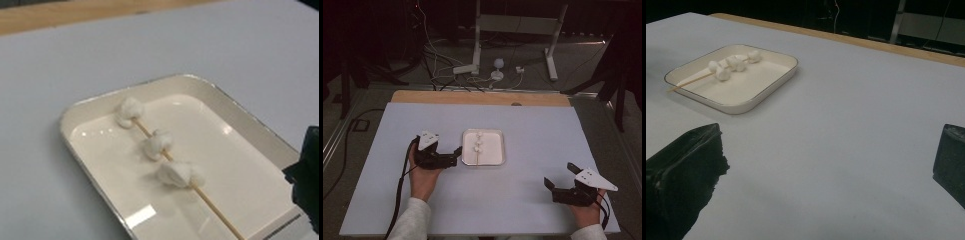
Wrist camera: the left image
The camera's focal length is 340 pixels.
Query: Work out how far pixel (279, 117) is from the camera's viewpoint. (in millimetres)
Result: roughly 330 millimetres
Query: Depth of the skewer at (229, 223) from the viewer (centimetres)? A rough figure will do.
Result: roughly 21 centimetres
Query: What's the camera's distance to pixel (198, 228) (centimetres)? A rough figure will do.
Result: roughly 22 centimetres
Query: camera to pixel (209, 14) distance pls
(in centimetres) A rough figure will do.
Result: roughly 47 centimetres
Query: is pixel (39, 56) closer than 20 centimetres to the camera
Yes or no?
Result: no
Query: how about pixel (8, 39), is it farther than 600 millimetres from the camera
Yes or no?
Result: no
